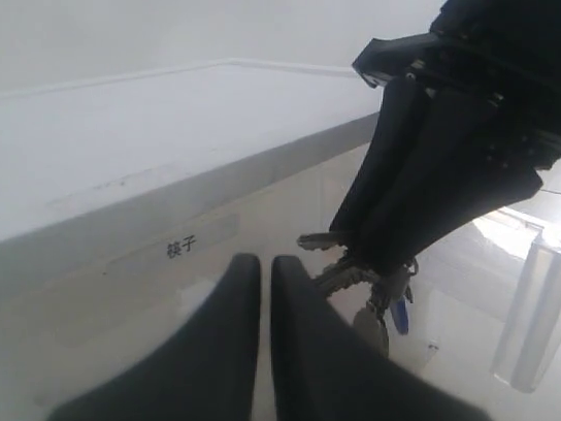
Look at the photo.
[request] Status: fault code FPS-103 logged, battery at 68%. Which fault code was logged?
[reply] FPS-103
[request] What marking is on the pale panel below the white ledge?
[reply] The Chinese characters 筷子
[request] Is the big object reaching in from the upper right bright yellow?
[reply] No, it's black.
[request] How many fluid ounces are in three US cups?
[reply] Three US cups hold 24 US fluid ounces.
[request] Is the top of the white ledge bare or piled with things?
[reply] Bare, as far as can be seen
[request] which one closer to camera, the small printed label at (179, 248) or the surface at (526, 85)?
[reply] The surface at (526, 85)
